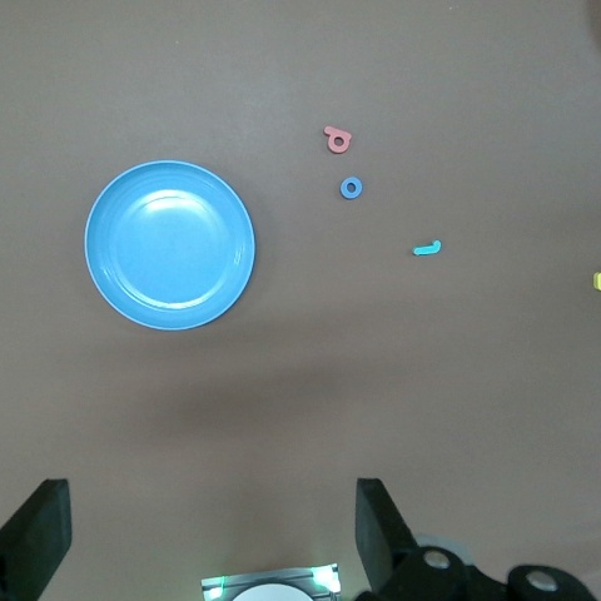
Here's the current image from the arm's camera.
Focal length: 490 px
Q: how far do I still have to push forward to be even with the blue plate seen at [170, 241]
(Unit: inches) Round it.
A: Approx. 17 in
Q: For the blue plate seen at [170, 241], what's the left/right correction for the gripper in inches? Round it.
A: 3 in left
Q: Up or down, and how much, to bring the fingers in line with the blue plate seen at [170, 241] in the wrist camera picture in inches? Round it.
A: 4 in up
